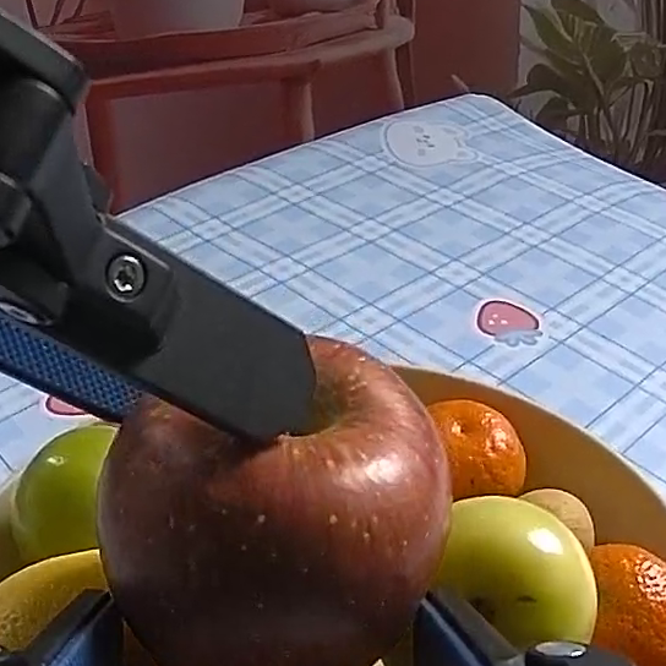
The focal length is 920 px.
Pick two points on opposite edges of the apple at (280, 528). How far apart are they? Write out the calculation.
True size ≈ 5.2 cm
Edge pixels: (111, 588), (449, 469)
Size in pixels = √((449 − 111)² + (588 − 469)²) = 358 px
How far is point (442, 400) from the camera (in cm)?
26.5
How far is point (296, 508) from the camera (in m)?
0.12
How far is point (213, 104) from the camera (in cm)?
80.1
